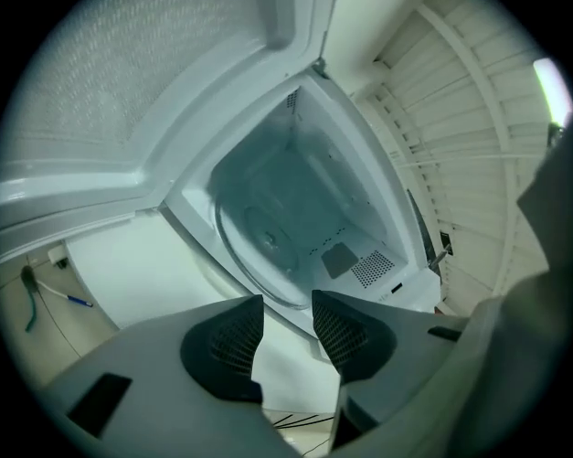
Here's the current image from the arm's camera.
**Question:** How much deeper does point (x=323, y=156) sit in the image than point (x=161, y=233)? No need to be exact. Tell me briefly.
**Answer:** How much farther point (x=323, y=156) is than point (x=161, y=233) from the camera: 130 millimetres.

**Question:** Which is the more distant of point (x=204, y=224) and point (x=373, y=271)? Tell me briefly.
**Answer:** Comparing how far point (x=204, y=224) and point (x=373, y=271) are from the camera, the farther is point (x=373, y=271).

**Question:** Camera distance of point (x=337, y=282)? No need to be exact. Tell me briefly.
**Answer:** From the viewpoint of this photo, point (x=337, y=282) is 258 millimetres away.

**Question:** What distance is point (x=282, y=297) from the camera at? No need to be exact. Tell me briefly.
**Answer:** From the lens, point (x=282, y=297) is about 189 millimetres away.

